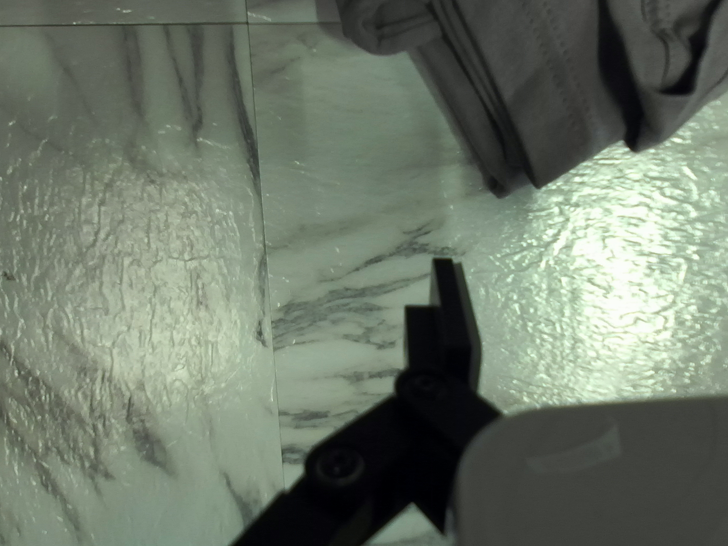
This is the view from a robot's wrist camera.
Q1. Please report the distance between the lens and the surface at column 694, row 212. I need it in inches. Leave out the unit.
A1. 9.0

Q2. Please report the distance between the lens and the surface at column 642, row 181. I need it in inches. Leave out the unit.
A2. 8.9

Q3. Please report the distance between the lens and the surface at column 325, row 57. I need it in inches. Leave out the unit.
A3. 8.4

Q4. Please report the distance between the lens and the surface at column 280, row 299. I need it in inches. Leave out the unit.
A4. 9.4

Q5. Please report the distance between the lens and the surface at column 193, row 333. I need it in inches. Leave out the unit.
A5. 9.6

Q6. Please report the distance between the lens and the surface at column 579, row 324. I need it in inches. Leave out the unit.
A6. 9.5

